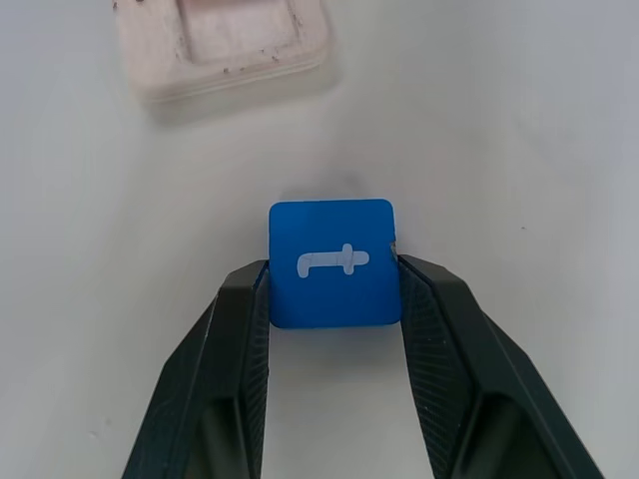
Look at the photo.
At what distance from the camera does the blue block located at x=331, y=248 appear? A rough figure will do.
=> Roughly 9 cm
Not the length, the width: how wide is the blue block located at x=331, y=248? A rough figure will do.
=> Roughly 3 cm
